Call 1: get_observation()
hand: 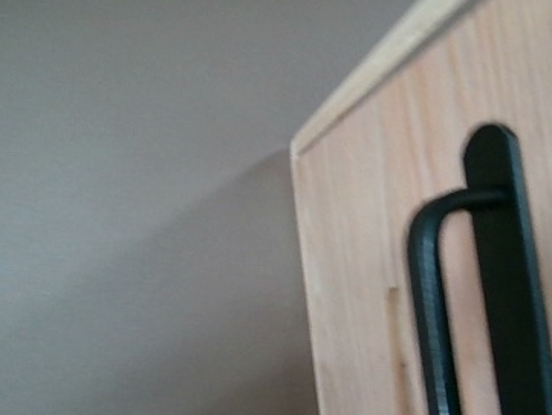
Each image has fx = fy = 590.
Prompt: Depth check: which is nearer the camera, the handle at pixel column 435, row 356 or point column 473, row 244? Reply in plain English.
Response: The handle at pixel column 435, row 356 is the nearer one.

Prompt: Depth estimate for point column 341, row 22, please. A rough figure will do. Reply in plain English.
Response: Close to 46 centimeters.

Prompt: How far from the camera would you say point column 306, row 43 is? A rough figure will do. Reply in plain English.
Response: Maybe 45 centimeters.

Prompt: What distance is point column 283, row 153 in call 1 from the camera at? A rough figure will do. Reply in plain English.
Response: It's roughly 43 centimeters from the lens.

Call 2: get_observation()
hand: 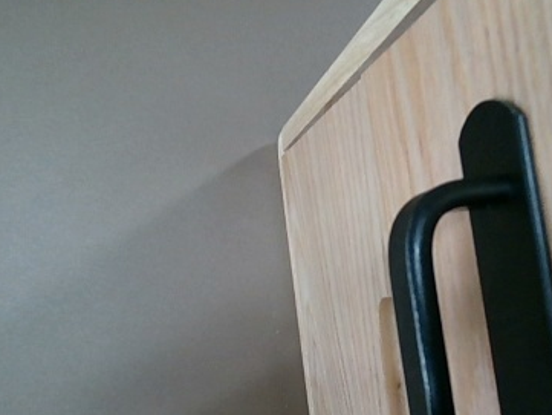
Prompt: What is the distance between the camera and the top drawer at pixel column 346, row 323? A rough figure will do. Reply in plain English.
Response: Maybe 29 centimeters.

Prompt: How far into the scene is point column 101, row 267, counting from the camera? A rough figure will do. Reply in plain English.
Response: Around 36 centimeters.

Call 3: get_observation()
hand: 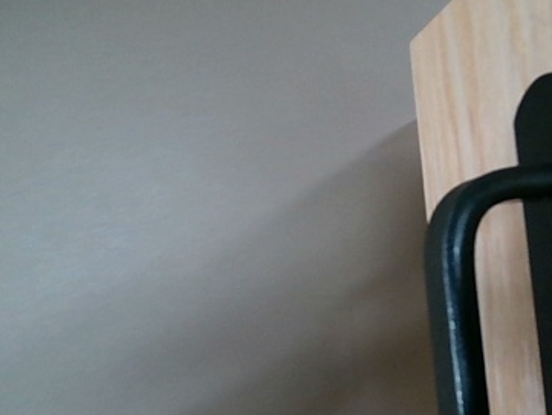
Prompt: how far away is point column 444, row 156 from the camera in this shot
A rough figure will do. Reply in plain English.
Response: About 21 centimeters.

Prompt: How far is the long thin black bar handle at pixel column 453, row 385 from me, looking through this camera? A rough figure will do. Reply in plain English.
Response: Roughly 12 centimeters.

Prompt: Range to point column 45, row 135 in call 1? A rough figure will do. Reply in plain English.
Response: About 40 centimeters.

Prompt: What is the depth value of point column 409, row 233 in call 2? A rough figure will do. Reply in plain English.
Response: Roughly 14 centimeters from the viewpoint.

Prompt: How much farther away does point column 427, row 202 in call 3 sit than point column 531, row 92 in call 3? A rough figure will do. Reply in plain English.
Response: Close to 7 centimeters.

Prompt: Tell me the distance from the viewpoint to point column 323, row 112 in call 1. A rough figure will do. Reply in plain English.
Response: Its depth is about 35 centimeters.

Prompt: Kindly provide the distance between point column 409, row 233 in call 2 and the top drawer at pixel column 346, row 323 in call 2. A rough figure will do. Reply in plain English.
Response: Roughly 17 centimeters.

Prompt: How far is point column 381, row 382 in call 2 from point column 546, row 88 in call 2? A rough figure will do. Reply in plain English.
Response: Looks like 16 centimeters.

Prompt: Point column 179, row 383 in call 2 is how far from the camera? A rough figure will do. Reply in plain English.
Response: Looks like 36 centimeters.

